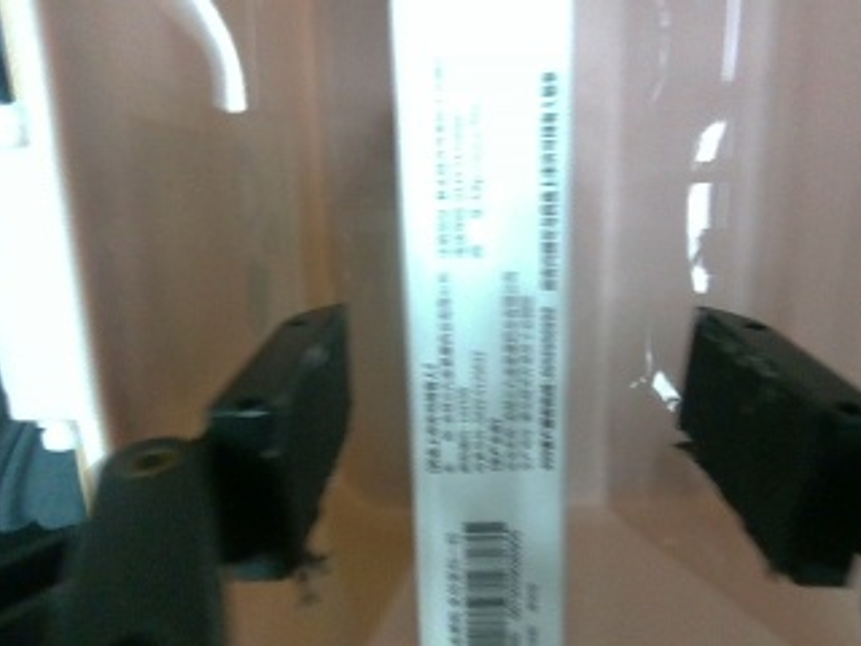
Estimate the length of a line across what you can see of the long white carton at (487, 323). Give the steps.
Real size: about 2.6 cm
Opposite edges: (407, 323), (563, 323)
Apparent size = 563 - 407 = 156 px
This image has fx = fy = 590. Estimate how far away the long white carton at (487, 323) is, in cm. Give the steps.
Distance from the camera = focal length * real size / apparent size = 590 * 2.6 / 156 = 9.8 cm
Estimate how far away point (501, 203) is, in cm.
9.5
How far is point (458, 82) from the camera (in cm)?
9.0
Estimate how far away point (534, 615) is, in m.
0.112
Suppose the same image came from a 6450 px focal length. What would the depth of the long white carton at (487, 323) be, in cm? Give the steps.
Distance from the camera = focal length * real size / apparent size = 6450 * 2.6 / 156 = 107.5 cm
